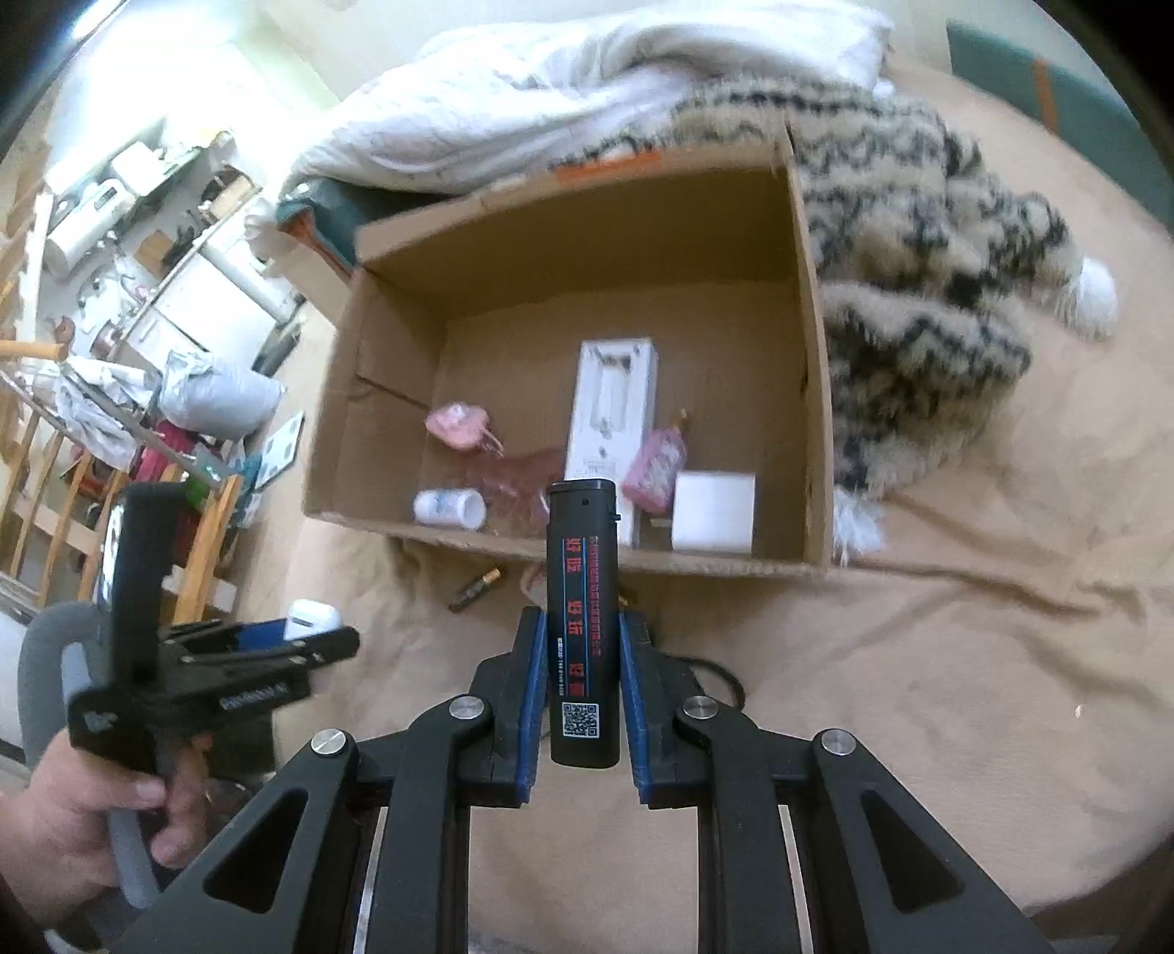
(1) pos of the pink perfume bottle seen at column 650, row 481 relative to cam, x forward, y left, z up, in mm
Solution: (228, -34, 14)
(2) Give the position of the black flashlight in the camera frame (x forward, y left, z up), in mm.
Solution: (112, 1, -6)
